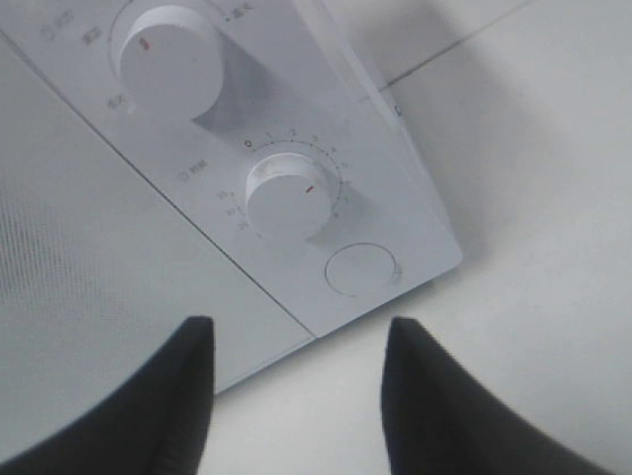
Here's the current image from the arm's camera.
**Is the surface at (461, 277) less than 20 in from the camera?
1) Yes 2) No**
1

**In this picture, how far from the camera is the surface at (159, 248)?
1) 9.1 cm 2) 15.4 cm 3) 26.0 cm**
3

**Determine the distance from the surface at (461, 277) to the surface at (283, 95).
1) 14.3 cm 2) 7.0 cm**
1

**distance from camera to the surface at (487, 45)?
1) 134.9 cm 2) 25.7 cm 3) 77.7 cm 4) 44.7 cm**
4

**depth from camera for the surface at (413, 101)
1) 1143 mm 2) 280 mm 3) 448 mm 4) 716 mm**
3

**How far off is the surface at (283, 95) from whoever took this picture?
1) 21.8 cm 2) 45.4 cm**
1

